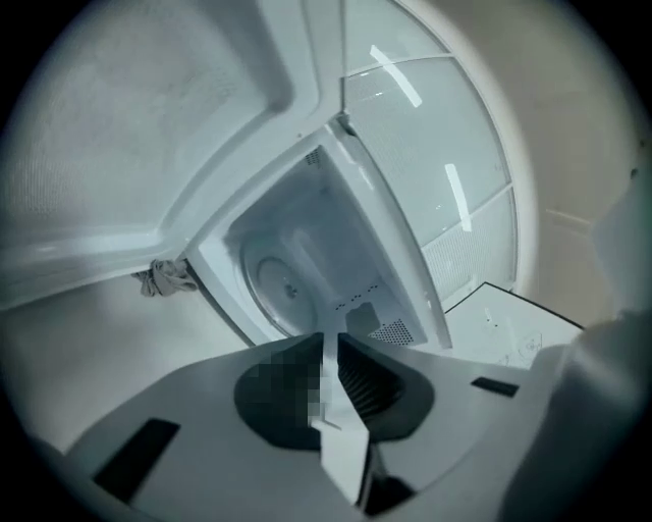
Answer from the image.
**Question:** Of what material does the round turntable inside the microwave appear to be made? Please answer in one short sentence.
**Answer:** The turntable appears to be made of clear glass.

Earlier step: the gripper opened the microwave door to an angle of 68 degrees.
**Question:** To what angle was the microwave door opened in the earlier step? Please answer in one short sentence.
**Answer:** The microwave door was opened to an angle of 68 degrees.

**Question:** camera to point 292,322 distance pls
Roughly is fine. Say it as you would aloud.
**Answer:** Twenty-six centimetres

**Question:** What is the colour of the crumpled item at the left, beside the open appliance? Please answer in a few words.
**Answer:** Grey

**Question:** At what distance from the camera does point 344,118 appear? Roughly is fine. Say it as you would aloud.
**Answer:** Eleven centimetres

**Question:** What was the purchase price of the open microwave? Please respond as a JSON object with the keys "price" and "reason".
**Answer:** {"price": null, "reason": "The purchase price of the microwave cannot be determined from the photo."}

**Question:** From the camera's point of view, which is nearer: point 400,161 or the plate seen at 277,291?
**Answer:** The plate seen at 277,291

